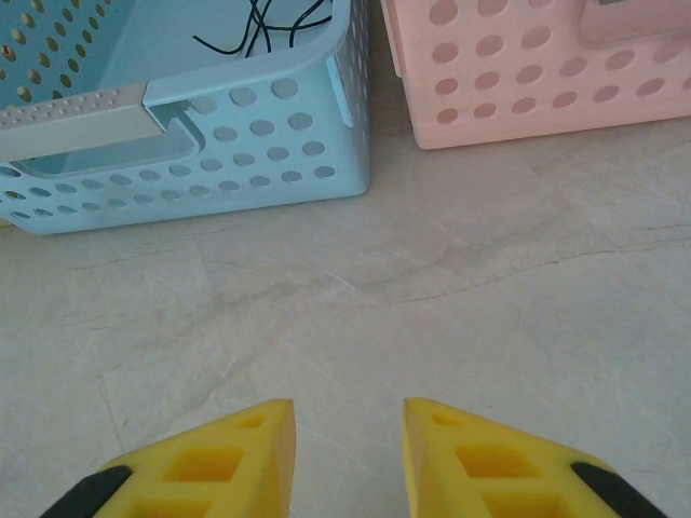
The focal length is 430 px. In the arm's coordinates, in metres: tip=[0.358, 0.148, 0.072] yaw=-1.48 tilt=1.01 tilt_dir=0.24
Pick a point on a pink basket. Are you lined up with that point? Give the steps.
Pink basket: at (518, 86)
Where the gripper would land if it went straight down: (389, 451)
Gap right in the image ≈ 0.063 m
Gap up in the image ≈ 0.118 m
Image right, in the arm's axes = (cos(yaw), sin(yaw)) = (cos(-1.48), sin(-1.48)) = (0.091, -0.996)
Image up, in the arm's axes = (-sin(yaw), cos(yaw)) = (0.996, 0.091)
Move = gap right * image right + gap up * image up = 0.063 * (0.091, -0.996) + 0.118 * (0.996, 0.091) = (0.123, -0.052) m
Target = tip + move = (0.358, 0.148) + (0.123, -0.052) = (0.481, 0.096) m
Distance to move = sqrt(0.123^2 + (-0.052)^2) = 0.134 m
Lined up (within 0.02 m)? 0.134 >= 0.02, so no
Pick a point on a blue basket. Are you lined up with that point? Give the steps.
Blue basket: at (216, 140)
Where the gripper would land if it went straight down: (389, 451)
Gap right in the image ≈ -0.048 m
Gap up in the image ≈ 0.101 m
Image right, in the arm's axes = (cos(yaw), sin(yaw)) = (cos(-1.48), sin(-1.48)) = (0.091, -0.996)
Image up, in the arm's axes = (-sin(yaw), cos(yaw)) = (0.996, 0.091)
Move = gap right * image right + gap up * image up = -0.048 * (0.091, -0.996) + 0.101 * (0.996, 0.091) = (0.096, 0.057) m
Target = tip + move = (0.358, 0.148) + (0.096, 0.057) = (0.454, 0.205) m
Distance to move = sqrt(0.096^2 + 0.057^2) = 0.112 m
Lined up (within 0.02 m)? 0.112 >= 0.02, so no
